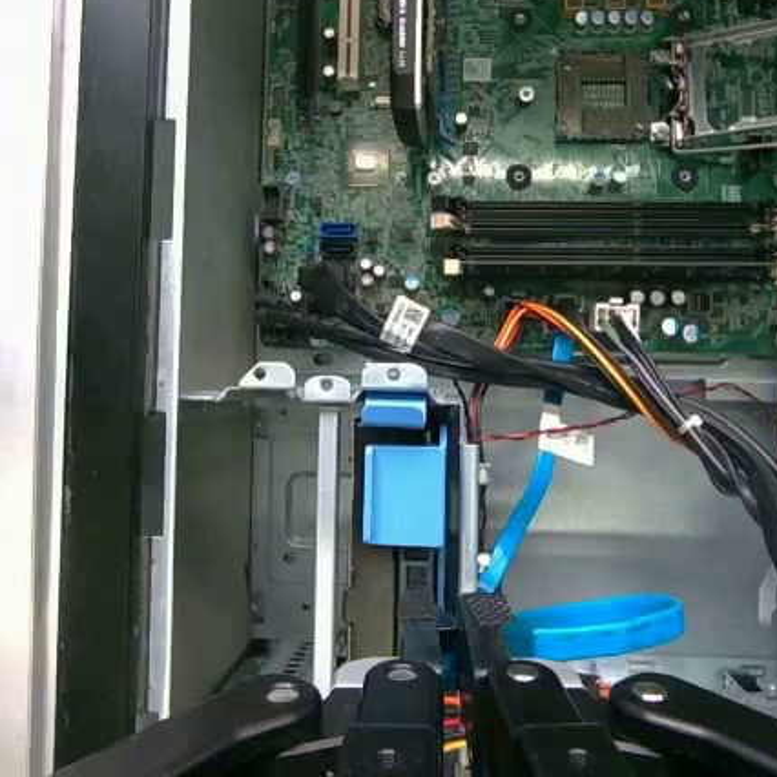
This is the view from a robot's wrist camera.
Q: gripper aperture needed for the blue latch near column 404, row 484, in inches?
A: about 0.8 in
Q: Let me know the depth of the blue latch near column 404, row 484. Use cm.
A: about 19.0 cm
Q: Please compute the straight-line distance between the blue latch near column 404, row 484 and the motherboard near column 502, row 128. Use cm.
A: about 20.4 cm
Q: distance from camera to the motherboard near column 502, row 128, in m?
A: about 0.334 m
